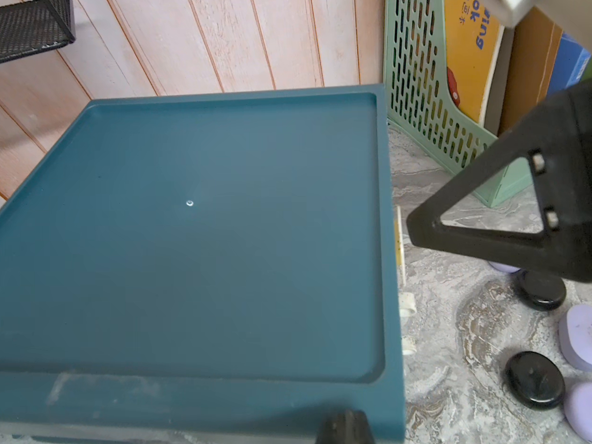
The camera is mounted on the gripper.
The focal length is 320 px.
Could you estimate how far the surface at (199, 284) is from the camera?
13.8 centimeters.
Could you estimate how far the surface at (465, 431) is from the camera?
25.4 centimeters.
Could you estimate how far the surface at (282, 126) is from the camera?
19.1 centimeters.
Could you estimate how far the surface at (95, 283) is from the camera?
15.0 centimeters.
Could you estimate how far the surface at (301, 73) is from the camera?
47.6 centimeters.
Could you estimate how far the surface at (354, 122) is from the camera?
18.0 centimeters.
